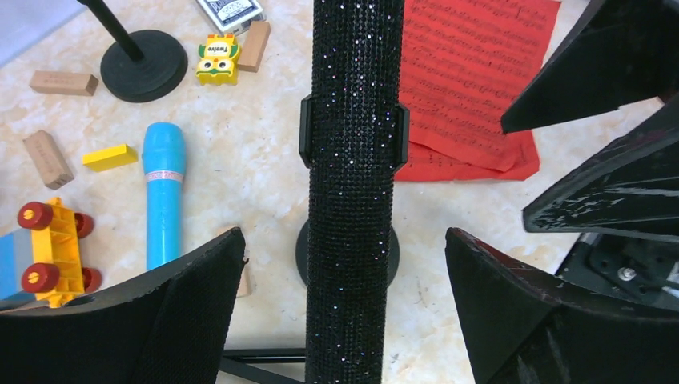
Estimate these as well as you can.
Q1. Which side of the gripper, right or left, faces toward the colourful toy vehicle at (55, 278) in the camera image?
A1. left

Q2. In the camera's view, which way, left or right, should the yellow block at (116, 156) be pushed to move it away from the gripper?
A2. left

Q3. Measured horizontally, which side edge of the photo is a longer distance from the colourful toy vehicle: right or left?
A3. right

